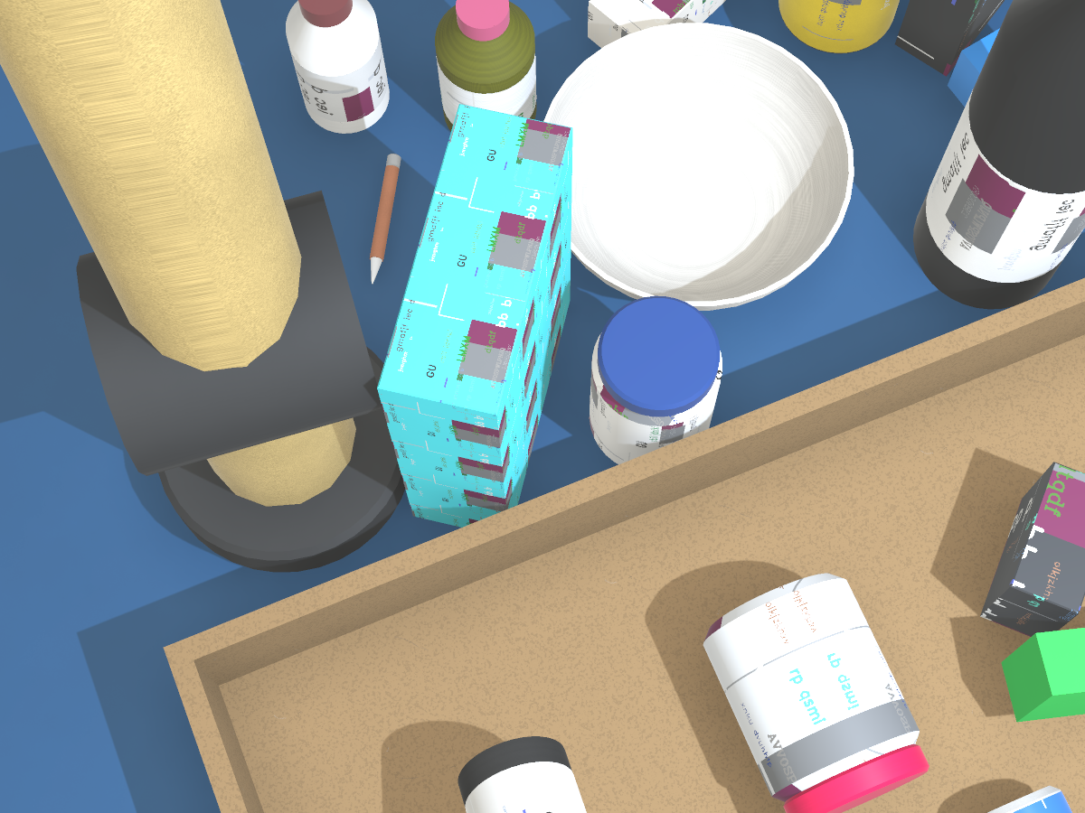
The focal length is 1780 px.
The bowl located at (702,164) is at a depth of 109 cm.
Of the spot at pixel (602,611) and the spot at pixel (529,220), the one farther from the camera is the spot at pixel (602,611).
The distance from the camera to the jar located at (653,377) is 93 cm.
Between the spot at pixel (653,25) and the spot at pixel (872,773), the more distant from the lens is the spot at pixel (653,25).
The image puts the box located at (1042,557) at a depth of 94 cm.
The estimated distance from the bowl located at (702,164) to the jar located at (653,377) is 21 cm.
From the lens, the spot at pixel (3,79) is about 112 cm away.
